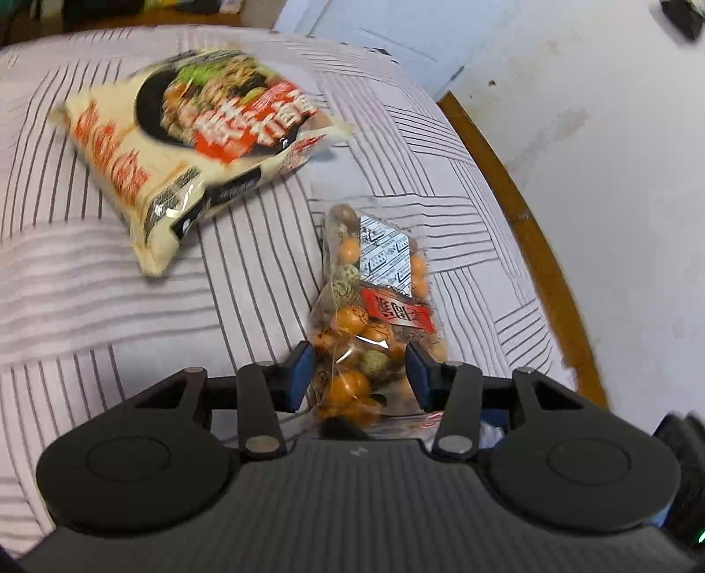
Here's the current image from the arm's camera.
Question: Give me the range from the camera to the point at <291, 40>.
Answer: The point at <291, 40> sits about 34.1 centimeters away.

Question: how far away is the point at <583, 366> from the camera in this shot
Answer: 120.2 centimeters.

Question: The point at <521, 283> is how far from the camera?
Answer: About 32.5 centimeters from the camera.

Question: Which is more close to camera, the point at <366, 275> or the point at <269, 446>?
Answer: The point at <269, 446> is nearer the lens.

